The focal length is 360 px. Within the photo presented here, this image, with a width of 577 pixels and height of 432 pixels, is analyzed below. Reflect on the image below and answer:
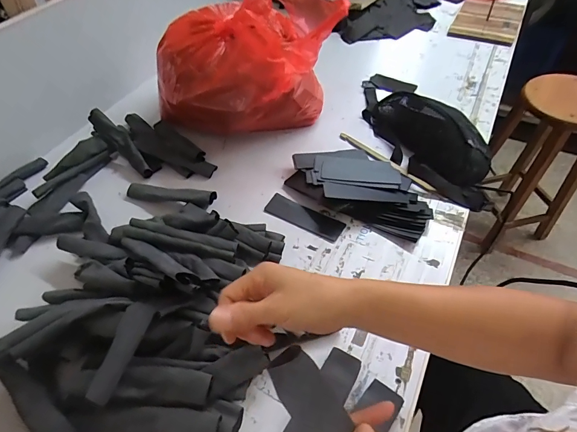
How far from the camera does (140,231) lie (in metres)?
0.570

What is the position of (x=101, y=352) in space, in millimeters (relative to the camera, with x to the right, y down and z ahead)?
(-246, 181, 472)

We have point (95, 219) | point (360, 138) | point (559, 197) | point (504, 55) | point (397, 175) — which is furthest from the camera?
point (559, 197)

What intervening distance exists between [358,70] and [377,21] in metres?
0.234

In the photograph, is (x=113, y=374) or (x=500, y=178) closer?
(x=113, y=374)

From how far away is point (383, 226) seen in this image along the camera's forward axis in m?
0.631

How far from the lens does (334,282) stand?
0.336 meters

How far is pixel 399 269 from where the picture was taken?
1.940 feet

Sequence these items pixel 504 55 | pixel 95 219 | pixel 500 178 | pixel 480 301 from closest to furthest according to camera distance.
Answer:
1. pixel 480 301
2. pixel 95 219
3. pixel 504 55
4. pixel 500 178

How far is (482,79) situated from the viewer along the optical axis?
960 millimetres

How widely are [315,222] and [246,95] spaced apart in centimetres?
26.9

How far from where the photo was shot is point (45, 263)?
0.617 meters

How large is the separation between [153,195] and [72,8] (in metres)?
0.756

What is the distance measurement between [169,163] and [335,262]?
0.398 metres

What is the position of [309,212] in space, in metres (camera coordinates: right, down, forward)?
(0.039, -0.007, 0.674)

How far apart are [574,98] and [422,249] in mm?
918

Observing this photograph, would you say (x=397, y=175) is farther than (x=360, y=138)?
No

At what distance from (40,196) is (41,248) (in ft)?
0.402

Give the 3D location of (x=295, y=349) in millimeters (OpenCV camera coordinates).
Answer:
(7, 119, 321)

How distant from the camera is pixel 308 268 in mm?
598

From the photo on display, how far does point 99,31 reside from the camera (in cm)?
110.1

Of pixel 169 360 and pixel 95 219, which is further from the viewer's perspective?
pixel 95 219

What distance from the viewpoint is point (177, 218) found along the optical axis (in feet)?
1.981
